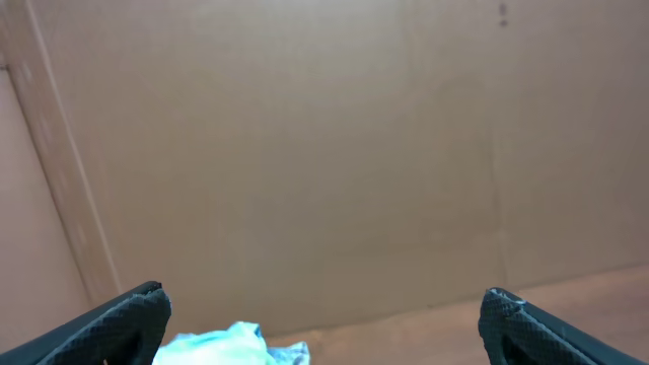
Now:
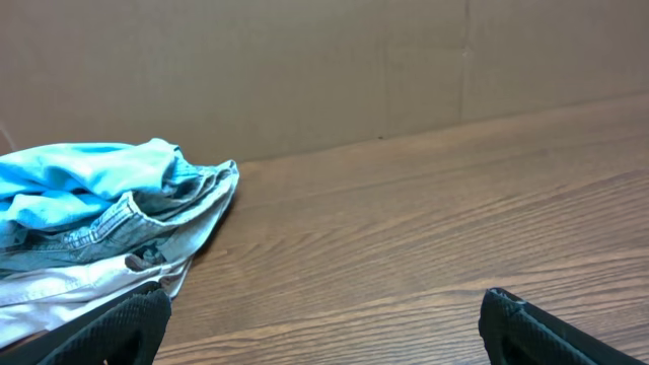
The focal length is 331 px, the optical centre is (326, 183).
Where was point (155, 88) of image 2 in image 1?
[241, 271]
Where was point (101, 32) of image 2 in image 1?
[207, 233]
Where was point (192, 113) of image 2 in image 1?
[267, 289]
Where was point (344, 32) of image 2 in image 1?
[392, 224]
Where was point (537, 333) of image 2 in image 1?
on the gripper
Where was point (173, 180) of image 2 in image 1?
out of view
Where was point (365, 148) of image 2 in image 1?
[417, 320]
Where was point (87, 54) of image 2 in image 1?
[194, 248]
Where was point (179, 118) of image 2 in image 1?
[257, 294]
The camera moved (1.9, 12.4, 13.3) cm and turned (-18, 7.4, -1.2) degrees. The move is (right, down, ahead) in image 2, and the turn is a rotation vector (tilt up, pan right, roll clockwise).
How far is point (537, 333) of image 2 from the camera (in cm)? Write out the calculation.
Same point in image 1: it moves with the camera, so can't triangulate
Depth: about 7.1 cm
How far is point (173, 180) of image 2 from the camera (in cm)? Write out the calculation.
Same point in image 1: out of view, so can't triangulate
Depth: about 35.5 cm
